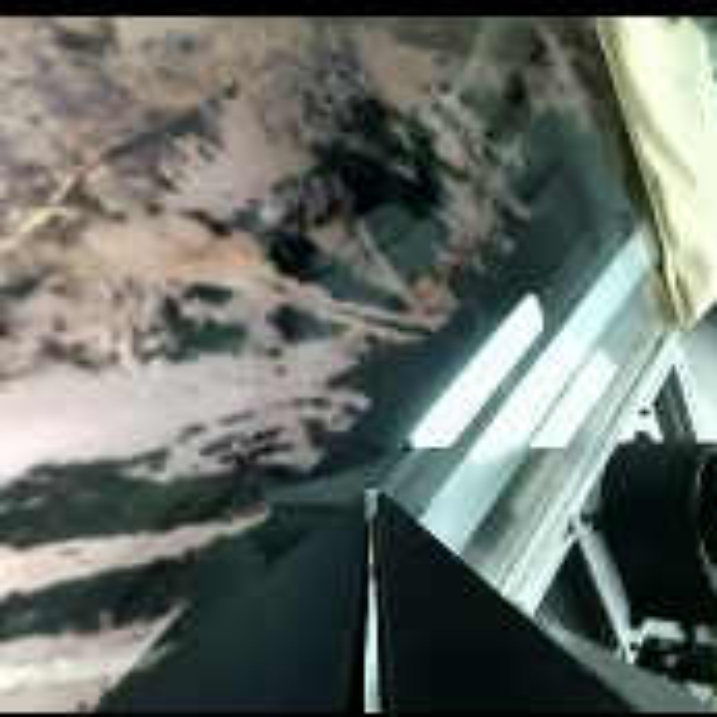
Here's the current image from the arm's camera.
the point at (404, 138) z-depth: 56.5 cm
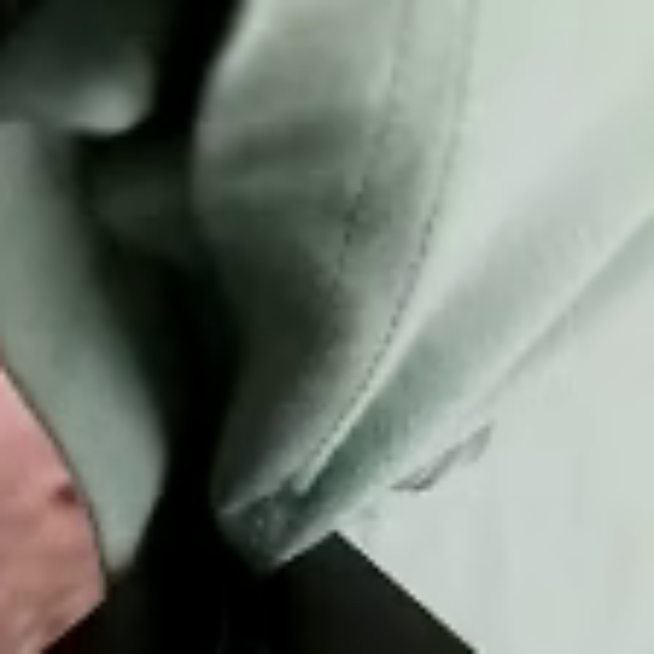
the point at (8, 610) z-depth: 22.1 cm
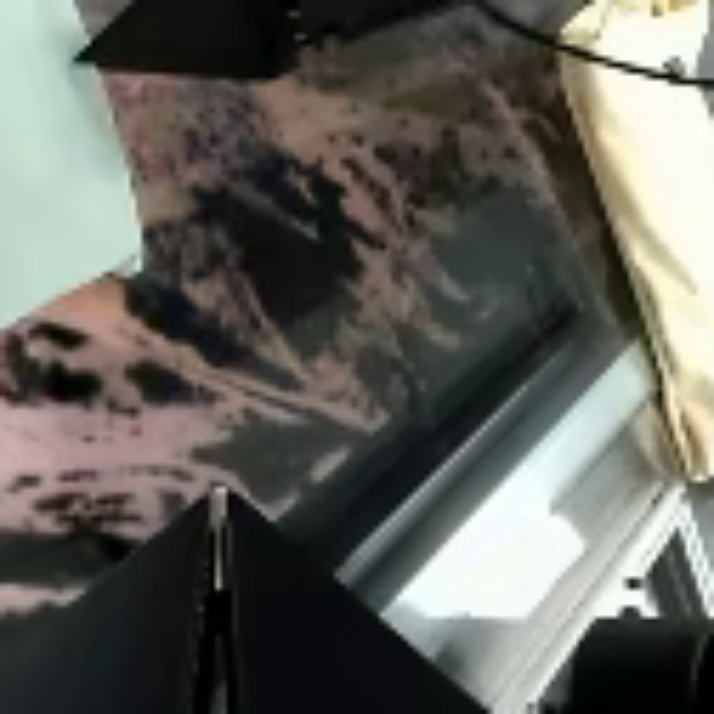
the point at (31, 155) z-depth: 51.7 cm
